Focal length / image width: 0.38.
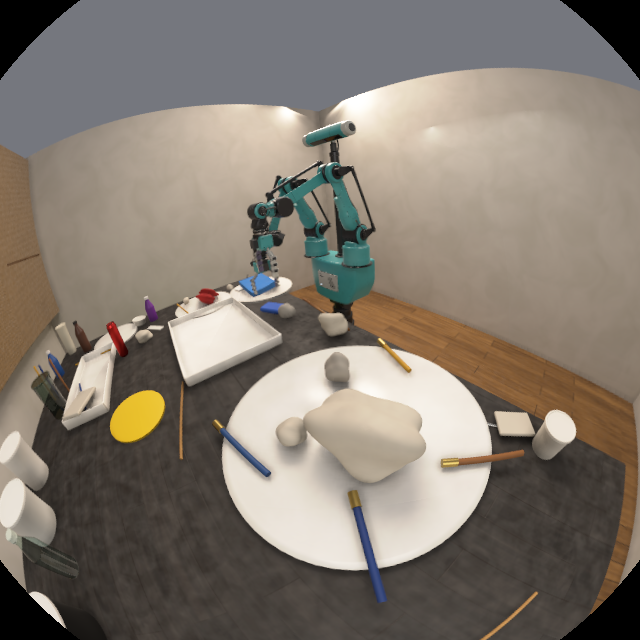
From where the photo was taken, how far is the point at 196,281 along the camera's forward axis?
2.559 metres

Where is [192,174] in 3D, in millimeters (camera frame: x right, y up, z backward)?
(-1404, 1602, -2059)

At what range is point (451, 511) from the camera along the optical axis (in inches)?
13.48

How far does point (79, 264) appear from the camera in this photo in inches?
61.78

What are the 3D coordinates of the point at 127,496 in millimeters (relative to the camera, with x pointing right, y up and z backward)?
(-534, -490, -384)

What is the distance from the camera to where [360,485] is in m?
0.444

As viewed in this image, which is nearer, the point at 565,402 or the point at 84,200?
the point at 565,402

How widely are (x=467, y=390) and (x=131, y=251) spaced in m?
2.950

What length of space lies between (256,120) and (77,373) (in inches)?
123.25

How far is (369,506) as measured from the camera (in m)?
0.395

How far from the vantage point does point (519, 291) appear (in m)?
1.701

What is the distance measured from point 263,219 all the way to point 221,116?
2.467 meters

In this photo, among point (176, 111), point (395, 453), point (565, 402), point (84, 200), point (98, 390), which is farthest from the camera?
point (176, 111)

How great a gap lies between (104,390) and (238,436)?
2.262 feet

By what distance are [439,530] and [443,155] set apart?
105.13 inches

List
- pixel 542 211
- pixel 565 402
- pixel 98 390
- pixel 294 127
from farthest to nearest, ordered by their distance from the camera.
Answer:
pixel 294 127, pixel 542 211, pixel 565 402, pixel 98 390

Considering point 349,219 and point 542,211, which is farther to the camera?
point 542,211

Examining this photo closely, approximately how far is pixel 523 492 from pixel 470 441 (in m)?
0.219

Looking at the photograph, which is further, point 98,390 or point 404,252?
point 404,252

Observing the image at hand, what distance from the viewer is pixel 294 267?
3.377m

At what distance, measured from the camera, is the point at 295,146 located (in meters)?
2.657

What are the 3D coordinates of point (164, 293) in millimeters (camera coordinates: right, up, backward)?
(-1774, 302, -2347)

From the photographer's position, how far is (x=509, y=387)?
1.463 metres
